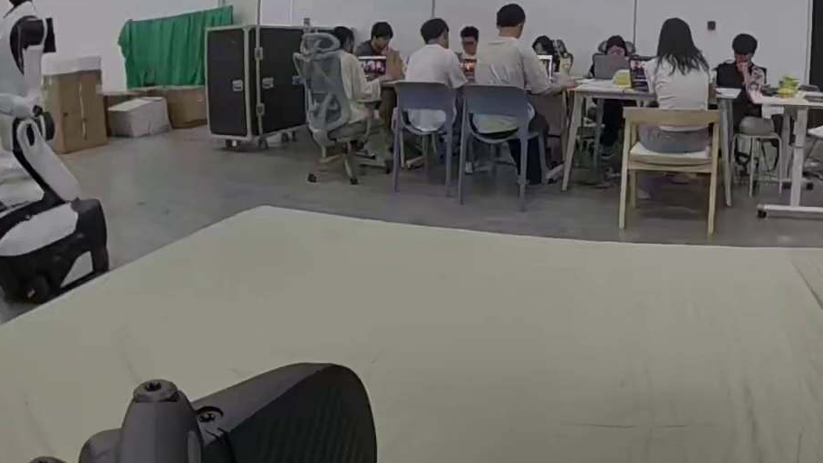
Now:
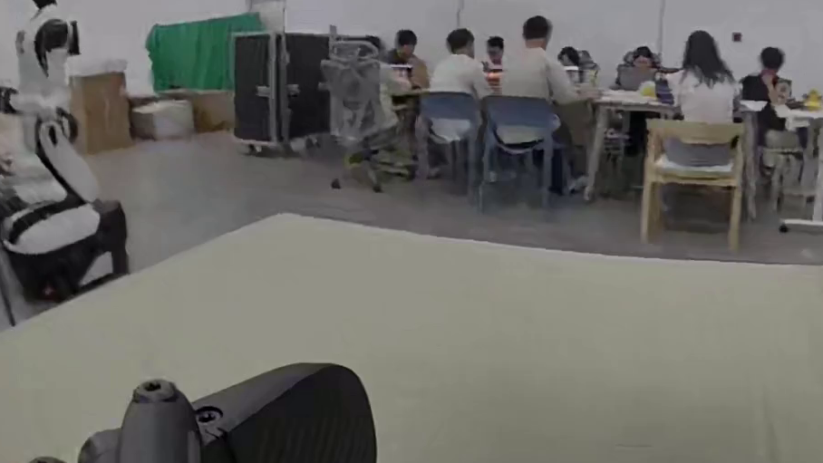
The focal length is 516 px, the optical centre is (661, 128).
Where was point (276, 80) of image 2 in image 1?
[251, 74]
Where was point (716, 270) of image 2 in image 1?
[695, 257]
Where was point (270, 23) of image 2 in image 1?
[244, 16]
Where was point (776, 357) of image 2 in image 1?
[757, 343]
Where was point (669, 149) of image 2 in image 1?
[645, 137]
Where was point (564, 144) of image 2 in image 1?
[540, 133]
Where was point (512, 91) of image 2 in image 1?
[487, 80]
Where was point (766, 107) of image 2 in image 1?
[741, 94]
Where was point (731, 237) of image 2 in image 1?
[708, 224]
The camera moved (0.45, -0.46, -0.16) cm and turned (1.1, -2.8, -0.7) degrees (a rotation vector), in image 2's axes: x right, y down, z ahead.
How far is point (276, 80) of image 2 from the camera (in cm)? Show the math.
In image 1: (251, 74)
Lens distortion: too large to triangulate
Depth by eye ≈ 431.3 cm
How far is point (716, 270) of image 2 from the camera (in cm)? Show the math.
In image 1: (695, 257)
Lens distortion: small
With the camera's turn undone = (695, 257) rotated by (-1.1, 2.8, 0.7) degrees = (719, 269)
Parallax in x = 719 - 716 = 3 px, too small to triangulate
Depth by eye ≈ 131.2 cm
